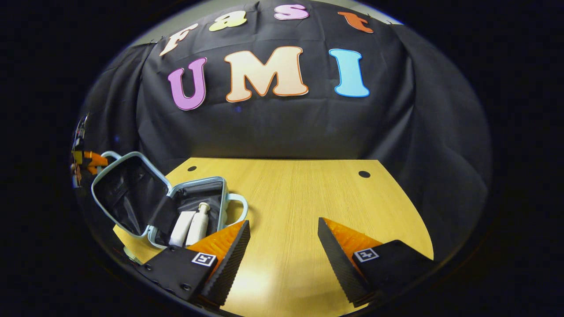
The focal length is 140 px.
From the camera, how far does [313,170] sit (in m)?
0.598

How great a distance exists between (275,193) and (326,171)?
0.249 meters

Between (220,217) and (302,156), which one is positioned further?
(302,156)

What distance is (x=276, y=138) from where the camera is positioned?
0.634 m

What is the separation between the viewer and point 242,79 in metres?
0.489

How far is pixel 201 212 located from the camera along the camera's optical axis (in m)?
0.354

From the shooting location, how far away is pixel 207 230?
0.322 meters

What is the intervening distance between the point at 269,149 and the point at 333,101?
39.2 cm

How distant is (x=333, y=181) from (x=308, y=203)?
0.537 ft

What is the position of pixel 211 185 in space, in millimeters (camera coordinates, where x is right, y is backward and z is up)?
(-244, -443, -87)

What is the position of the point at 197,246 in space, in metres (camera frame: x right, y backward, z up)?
(-0.068, -0.078, -0.077)

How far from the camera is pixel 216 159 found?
750mm

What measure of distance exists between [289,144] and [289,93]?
26.0 cm

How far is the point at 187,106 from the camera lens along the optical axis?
0.538 m

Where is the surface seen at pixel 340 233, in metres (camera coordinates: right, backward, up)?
(0.054, -0.103, -0.071)

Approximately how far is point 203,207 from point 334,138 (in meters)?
0.617

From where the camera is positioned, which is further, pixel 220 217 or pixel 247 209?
pixel 247 209

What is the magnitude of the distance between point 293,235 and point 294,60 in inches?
28.20

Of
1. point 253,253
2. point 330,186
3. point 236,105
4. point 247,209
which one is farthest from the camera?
point 236,105

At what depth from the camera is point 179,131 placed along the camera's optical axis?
0.629 metres

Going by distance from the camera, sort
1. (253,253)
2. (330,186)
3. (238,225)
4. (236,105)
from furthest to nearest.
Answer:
(236,105), (330,186), (253,253), (238,225)

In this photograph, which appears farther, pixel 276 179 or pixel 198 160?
pixel 198 160

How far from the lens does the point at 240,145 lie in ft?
2.191
